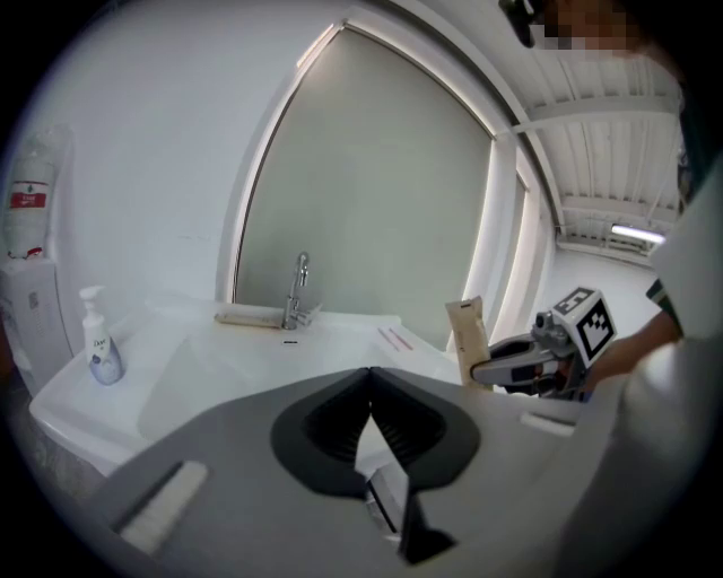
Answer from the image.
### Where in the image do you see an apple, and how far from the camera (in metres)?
I can't spot any apple.

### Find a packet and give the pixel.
x=467, y=333

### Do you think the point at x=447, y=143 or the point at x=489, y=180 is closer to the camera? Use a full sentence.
Of the point at x=489, y=180 and the point at x=447, y=143, the one nearer the lens is the point at x=447, y=143.

